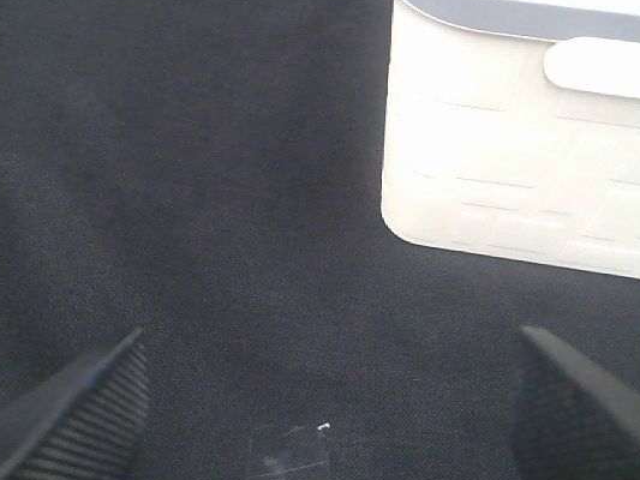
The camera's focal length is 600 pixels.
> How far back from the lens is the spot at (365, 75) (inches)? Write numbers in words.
twenty-two inches
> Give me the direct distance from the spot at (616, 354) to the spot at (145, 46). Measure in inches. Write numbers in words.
eighteen inches
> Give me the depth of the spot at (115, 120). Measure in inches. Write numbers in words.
twenty inches
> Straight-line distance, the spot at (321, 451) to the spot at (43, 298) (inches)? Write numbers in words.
eight inches
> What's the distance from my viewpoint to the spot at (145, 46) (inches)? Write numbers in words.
twenty-two inches
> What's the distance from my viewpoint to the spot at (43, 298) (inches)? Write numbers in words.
sixteen inches
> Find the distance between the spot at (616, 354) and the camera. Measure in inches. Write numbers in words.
fifteen inches
